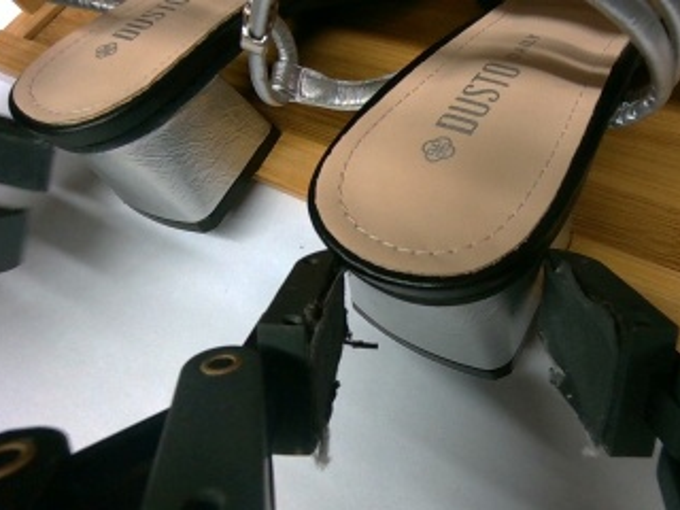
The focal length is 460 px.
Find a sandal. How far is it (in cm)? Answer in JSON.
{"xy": [449, 177], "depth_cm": 9.7}
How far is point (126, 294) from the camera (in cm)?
17.3
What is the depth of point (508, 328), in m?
0.09
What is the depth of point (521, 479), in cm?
12.2
